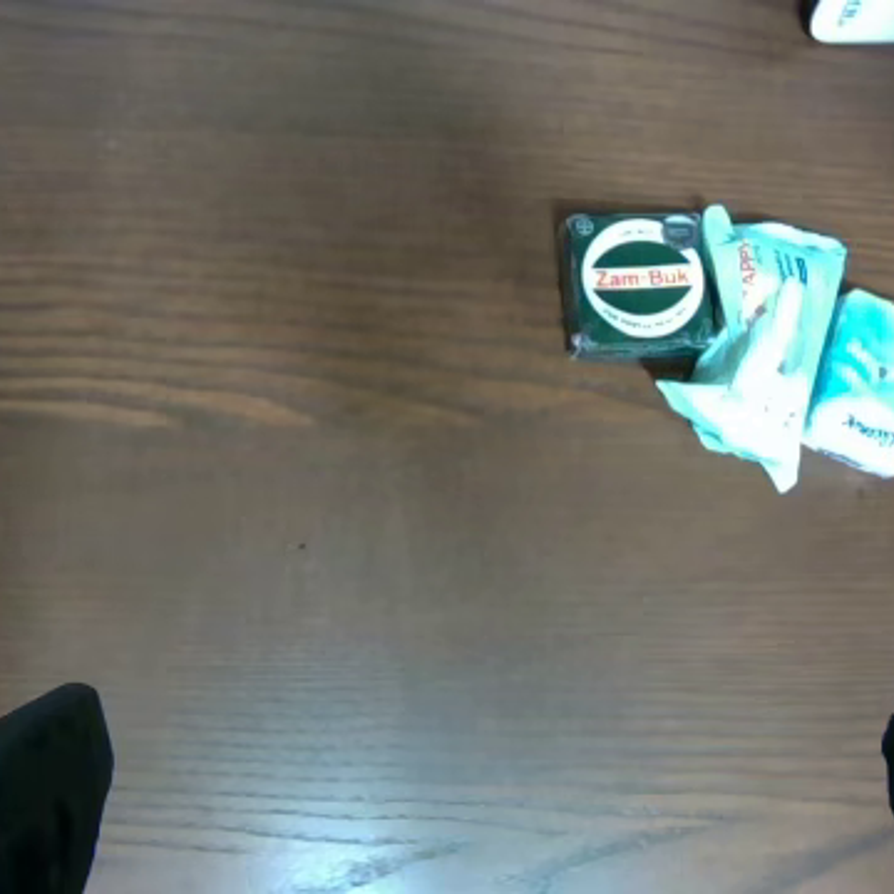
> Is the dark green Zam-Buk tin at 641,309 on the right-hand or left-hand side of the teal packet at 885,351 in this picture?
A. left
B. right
A. left
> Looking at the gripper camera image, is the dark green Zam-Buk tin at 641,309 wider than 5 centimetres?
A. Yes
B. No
A. Yes
